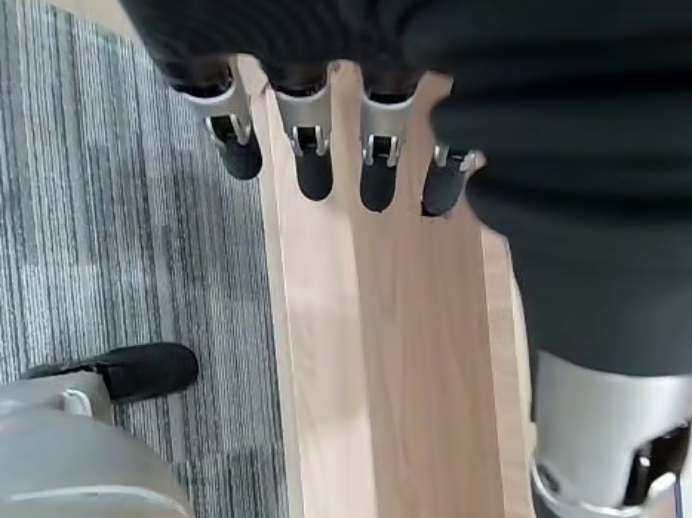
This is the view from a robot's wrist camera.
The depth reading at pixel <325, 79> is 15.1 centimeters.
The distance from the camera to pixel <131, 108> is 59.6 centimeters.
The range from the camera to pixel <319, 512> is 55.7 centimeters.
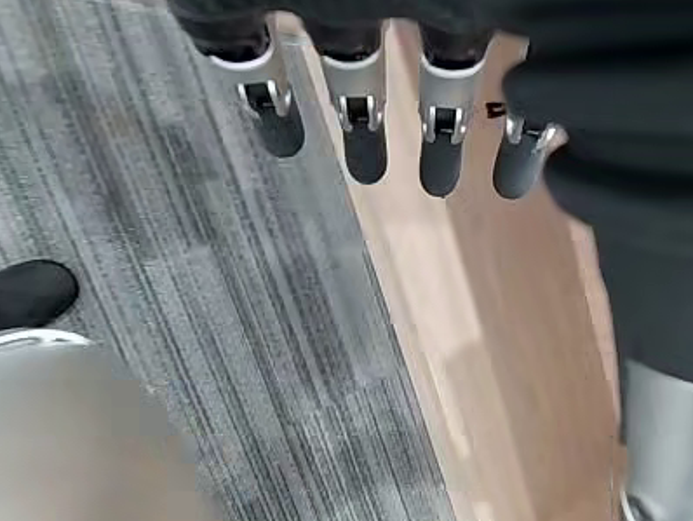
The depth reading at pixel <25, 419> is 16.3 centimeters.
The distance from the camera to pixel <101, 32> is 63.0 centimeters.
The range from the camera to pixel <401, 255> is 70.7 centimeters.
